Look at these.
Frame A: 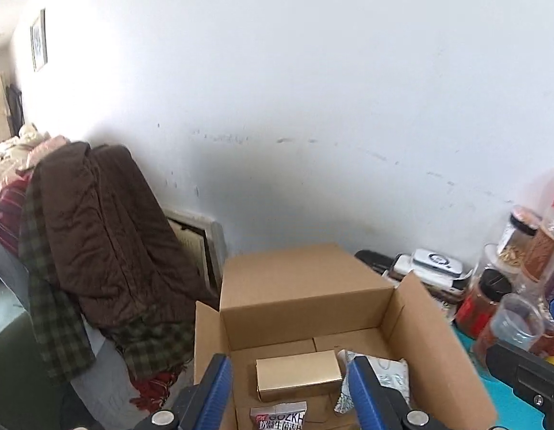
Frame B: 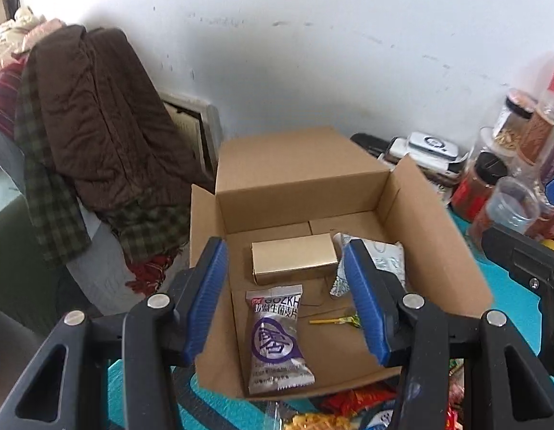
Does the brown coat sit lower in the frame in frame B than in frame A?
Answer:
No
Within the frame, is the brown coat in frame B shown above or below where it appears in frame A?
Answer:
Above
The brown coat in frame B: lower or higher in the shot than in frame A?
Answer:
Higher
